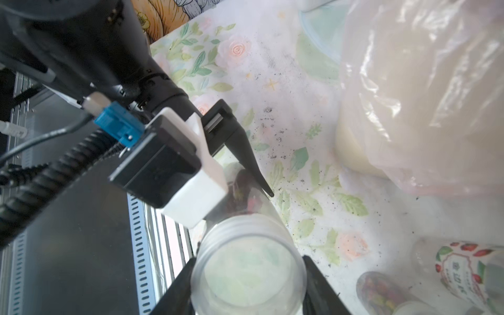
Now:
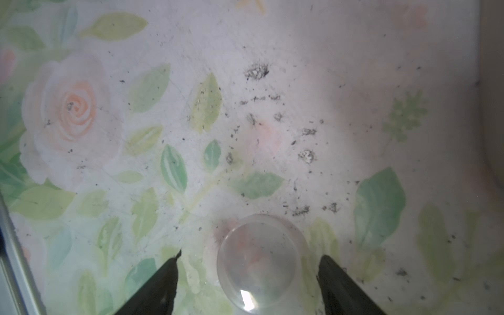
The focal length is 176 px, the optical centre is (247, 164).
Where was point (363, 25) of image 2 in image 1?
[305, 100]
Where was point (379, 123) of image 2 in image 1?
[304, 132]
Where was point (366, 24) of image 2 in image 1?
[306, 100]
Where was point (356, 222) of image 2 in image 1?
[291, 163]
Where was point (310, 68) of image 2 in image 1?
[285, 111]
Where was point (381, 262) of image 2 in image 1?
[296, 176]
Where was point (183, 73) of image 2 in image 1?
[242, 106]
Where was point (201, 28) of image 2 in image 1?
[251, 92]
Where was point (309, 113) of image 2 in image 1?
[282, 126]
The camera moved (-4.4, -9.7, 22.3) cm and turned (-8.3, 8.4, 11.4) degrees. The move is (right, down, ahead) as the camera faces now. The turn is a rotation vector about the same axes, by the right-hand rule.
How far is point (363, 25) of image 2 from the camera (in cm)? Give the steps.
Match in image 1: (305, 100)
Lens distortion: small, but non-square pixels can throw off triangulation
Estimated depth ~ 12.1 cm
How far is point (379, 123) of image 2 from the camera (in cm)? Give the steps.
Match in image 1: (304, 132)
Lens distortion: small
With the camera's turn undone = (304, 132) rotated by (8.3, -8.4, -11.4) degrees = (269, 98)
Disparity in x = 269 - 379 = -110 px
Pixels from centre = 269 - 247 = 22 px
Depth = (focal length * move right - pixels from centre * move ahead) / disparity = (176 * (-4.4) - 22 * 22.3) / (-110) = (-774.4 - 490.6) / (-110) = -1265 / (-110) = 11.5 cm
